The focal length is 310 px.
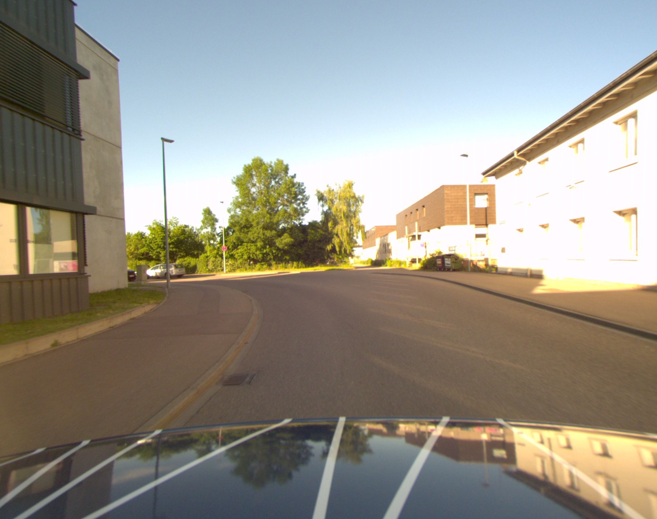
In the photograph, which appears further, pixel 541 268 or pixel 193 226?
pixel 193 226

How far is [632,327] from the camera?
572 cm

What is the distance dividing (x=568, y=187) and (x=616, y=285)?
4.39 m

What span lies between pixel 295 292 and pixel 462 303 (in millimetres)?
8031

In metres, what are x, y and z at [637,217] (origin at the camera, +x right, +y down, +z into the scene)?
(9.97, -1.34, 9.35)

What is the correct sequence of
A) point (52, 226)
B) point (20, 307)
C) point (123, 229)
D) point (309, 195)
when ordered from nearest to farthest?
point (20, 307)
point (52, 226)
point (123, 229)
point (309, 195)

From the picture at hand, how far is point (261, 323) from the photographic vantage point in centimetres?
853

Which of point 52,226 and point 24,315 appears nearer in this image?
point 24,315

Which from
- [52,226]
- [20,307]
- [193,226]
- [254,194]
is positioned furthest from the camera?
[193,226]

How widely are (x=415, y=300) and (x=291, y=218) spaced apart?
90.5ft

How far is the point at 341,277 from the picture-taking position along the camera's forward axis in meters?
23.1

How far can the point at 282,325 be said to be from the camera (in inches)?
320

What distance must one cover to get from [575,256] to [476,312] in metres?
7.01

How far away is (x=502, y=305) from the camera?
30.6 feet

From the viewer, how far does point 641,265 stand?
886 centimetres

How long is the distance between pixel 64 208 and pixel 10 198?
3.22 ft

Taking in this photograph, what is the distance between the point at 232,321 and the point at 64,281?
404 cm

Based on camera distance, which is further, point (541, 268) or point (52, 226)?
point (541, 268)

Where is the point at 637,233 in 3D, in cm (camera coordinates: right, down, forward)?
(995, -85, 933)

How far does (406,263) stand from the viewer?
40.6 metres

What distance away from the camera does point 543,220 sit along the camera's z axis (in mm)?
13869

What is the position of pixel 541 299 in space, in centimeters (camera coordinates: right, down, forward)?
(681, 126, 938)

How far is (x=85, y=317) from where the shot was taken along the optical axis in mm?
7934
